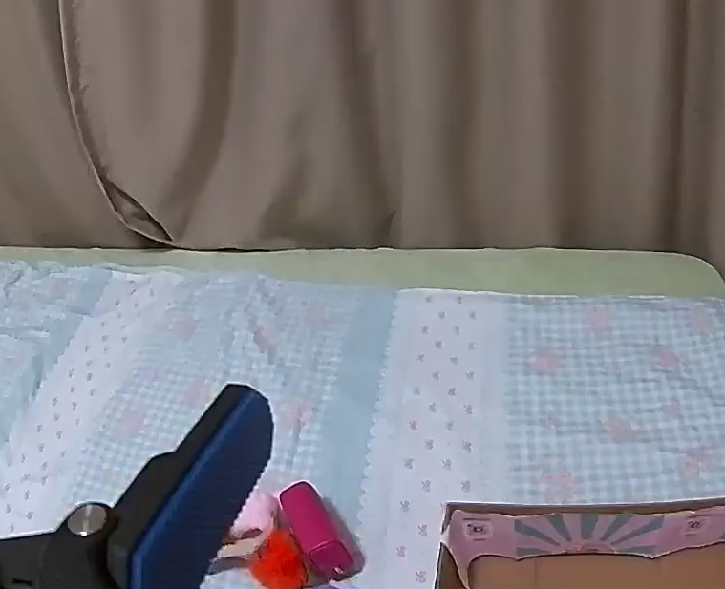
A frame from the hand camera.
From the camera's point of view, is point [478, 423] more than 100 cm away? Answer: no
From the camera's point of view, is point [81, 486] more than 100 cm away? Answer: no
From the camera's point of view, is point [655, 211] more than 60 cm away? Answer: yes
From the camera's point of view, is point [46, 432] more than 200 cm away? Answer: no
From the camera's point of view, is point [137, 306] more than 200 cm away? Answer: no
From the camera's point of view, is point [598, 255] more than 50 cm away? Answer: yes
